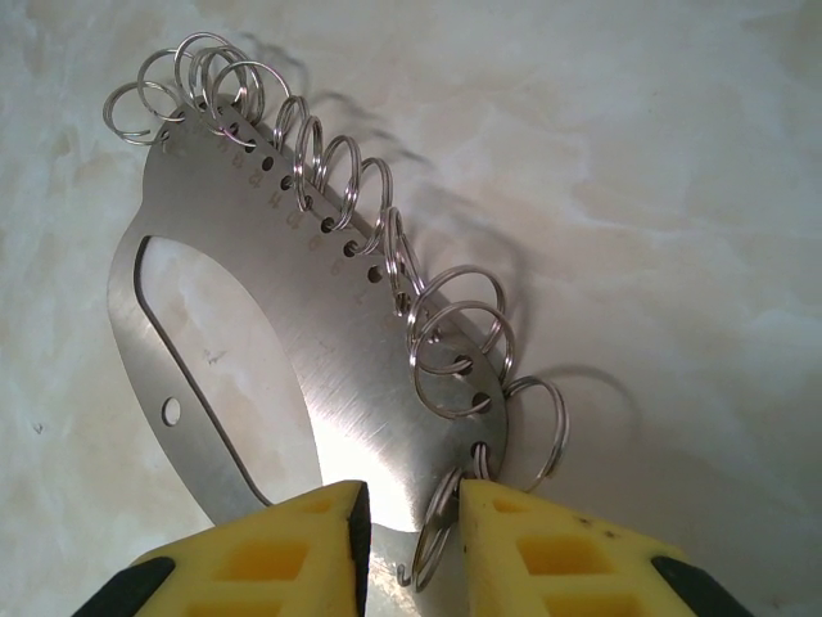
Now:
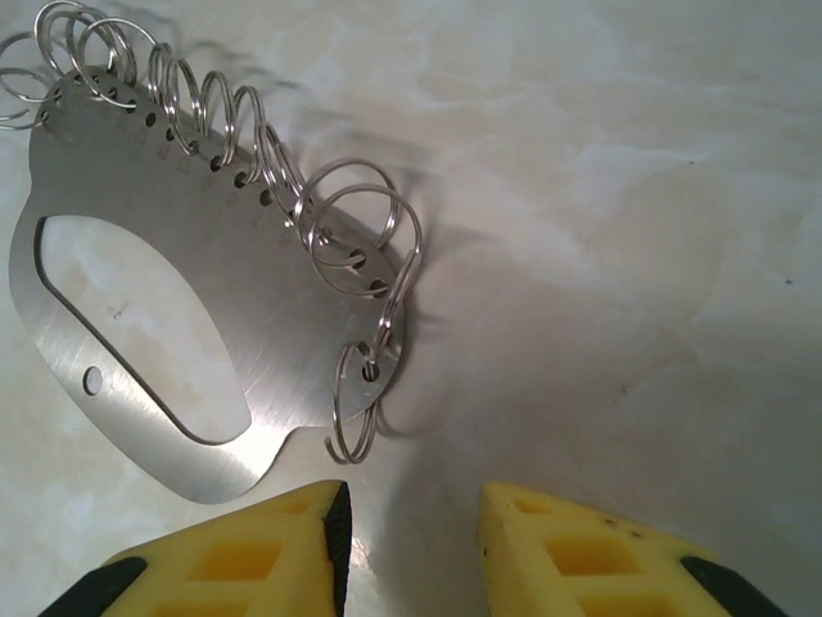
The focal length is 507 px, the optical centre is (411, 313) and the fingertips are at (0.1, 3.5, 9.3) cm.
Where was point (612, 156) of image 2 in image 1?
[797, 326]
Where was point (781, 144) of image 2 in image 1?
out of view
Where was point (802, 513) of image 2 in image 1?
out of view
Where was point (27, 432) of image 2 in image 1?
[108, 455]
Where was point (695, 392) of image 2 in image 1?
out of view
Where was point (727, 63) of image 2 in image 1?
out of view
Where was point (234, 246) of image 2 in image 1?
[333, 316]
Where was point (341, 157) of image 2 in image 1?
[468, 263]
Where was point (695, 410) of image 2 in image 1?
out of view
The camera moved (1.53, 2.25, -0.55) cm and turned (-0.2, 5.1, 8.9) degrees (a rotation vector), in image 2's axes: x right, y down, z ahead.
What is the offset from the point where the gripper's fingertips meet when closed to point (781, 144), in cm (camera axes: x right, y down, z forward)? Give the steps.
Match in image 1: out of view, so can't triangulate
Depth ≈ 8.3 cm
Right of the camera = (x - centre x) × depth / focal length = (781 - 411) × 8.3 / 507 = 6.1 cm
Down from the camera = (y - centre y) × depth / focal length = (144 - 313) × 8.3 / 507 = -2.8 cm
From the fingertips = (right, down, depth) - fingertips = (6.1, -2.8, 8.3) - (0.1, 3.5, 9.3) = (6.0, -6.3, -1.0) cm
Between the fingers? no
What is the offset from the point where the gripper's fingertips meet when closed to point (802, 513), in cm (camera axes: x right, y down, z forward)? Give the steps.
Match in image 1: out of view, so can't triangulate
Depth ≈ 7.6 cm
Right of the camera = (x - centre x) × depth / focal length = (802 - 411) × 7.6 / 507 = 5.9 cm
Down from the camera = (y - centre y) × depth / focal length = (513 - 313) × 7.6 / 507 = 3.0 cm
From the fingertips = (right, down, depth) - fingertips = (5.9, 3.0, 7.6) - (0.1, 3.5, 9.3) = (5.8, -0.5, -1.7) cm
Between the fingers? no
